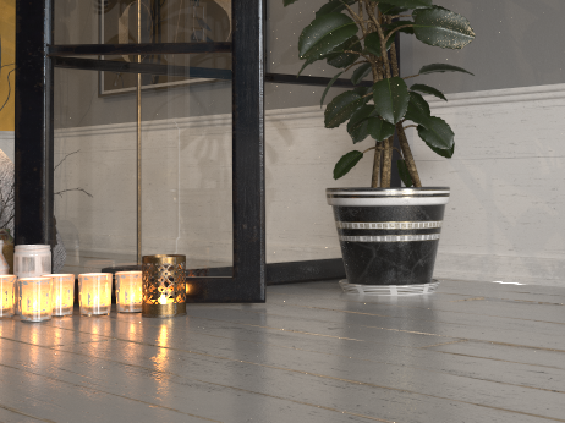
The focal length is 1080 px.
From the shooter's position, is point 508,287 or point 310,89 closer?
point 508,287

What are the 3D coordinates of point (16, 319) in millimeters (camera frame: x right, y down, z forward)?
(-619, 249, 2591)

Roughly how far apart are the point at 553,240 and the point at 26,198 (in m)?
1.52

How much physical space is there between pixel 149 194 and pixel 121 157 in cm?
12

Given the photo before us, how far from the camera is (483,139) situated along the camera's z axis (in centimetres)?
341

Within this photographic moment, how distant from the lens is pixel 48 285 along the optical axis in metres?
2.52

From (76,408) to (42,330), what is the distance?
0.87 metres

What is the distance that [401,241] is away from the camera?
117 inches

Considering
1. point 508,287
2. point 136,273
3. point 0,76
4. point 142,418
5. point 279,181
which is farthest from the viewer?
point 0,76

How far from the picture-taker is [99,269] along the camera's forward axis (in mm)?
2802

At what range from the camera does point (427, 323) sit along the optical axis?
239 centimetres

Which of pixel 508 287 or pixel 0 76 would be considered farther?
pixel 0 76

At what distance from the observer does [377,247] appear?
9.77ft

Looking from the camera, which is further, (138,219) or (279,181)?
(279,181)

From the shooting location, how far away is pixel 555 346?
2016mm

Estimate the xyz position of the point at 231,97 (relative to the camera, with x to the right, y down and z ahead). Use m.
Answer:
(-0.13, -0.29, 2.75)

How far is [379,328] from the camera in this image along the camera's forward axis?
7.63 feet

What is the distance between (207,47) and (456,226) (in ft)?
3.82

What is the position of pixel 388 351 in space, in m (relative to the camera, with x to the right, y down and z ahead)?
(0.19, 0.25, 2.00)

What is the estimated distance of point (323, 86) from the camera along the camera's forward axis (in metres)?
3.46

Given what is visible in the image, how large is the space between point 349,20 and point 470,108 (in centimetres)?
76

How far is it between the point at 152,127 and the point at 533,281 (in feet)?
4.12

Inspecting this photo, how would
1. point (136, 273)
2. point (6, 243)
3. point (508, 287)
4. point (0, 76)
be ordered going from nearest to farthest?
1. point (136, 273)
2. point (6, 243)
3. point (508, 287)
4. point (0, 76)
